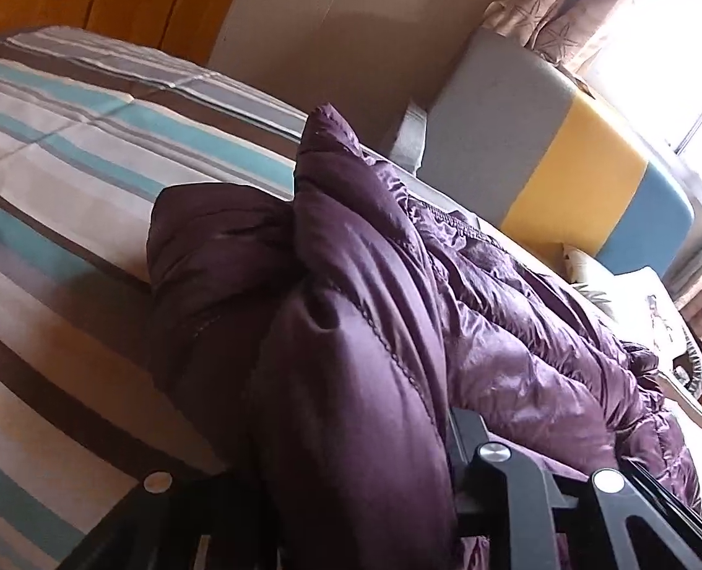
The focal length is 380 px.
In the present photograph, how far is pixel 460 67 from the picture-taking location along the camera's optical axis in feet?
3.143

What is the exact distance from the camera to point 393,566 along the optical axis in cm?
6.3

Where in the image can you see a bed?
(8,196)

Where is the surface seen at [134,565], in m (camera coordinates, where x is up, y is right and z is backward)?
(-0.051, -0.041, -0.047)

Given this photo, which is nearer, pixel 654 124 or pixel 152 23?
pixel 152 23

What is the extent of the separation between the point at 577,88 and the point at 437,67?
0.516 meters

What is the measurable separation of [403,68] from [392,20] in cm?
19.7

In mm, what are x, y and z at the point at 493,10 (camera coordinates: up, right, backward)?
(918, 456, -962)

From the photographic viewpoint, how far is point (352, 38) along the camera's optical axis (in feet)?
4.006

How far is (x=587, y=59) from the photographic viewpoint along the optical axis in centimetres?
102.5

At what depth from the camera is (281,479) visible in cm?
7.4

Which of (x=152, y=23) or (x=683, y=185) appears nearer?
(x=152, y=23)

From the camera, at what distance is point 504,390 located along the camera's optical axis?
0.528ft

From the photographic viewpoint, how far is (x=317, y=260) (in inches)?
3.52

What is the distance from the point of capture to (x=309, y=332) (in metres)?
0.079

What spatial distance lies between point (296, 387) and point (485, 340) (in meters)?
0.118

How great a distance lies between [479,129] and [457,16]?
0.513m

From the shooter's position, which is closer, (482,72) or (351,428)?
(351,428)
